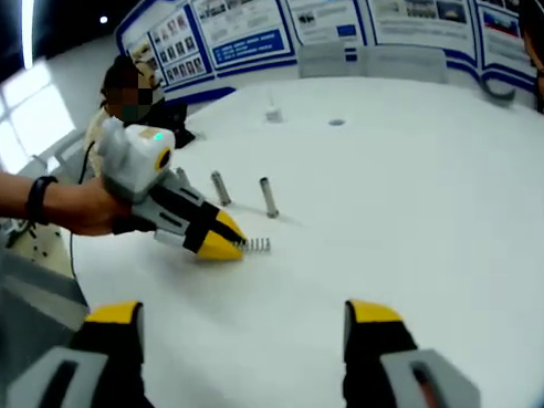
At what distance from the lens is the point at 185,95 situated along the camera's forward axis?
10.339 feet

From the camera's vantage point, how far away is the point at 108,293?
24.9cm

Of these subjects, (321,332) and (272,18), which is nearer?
(321,332)

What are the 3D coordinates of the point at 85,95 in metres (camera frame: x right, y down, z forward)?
(-3.328, -1.978, 2.861)

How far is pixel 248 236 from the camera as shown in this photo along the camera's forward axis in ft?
0.961

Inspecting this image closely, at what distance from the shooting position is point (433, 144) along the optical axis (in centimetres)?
36.3

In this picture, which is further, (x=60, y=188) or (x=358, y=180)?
(x=358, y=180)

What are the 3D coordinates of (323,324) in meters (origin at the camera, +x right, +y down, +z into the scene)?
(0.048, 0.107, 0.185)

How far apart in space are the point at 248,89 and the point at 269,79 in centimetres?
144.9

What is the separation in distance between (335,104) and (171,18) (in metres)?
3.118

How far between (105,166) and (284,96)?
2.477 ft

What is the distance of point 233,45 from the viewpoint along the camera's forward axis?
2.202 m

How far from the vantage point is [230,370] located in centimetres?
16.3

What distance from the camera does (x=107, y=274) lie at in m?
0.277

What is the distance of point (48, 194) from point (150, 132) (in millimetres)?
152

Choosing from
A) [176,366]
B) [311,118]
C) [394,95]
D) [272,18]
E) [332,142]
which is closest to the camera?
[176,366]

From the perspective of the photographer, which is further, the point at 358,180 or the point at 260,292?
the point at 358,180

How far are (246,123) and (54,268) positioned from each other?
7.590ft

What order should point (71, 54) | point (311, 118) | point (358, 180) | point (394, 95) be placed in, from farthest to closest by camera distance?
1. point (71, 54)
2. point (394, 95)
3. point (311, 118)
4. point (358, 180)

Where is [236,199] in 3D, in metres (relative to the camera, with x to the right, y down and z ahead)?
(-0.056, -0.007, 0.360)

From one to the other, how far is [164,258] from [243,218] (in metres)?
0.125

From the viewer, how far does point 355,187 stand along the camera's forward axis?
321 millimetres

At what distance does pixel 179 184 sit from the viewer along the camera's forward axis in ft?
0.864
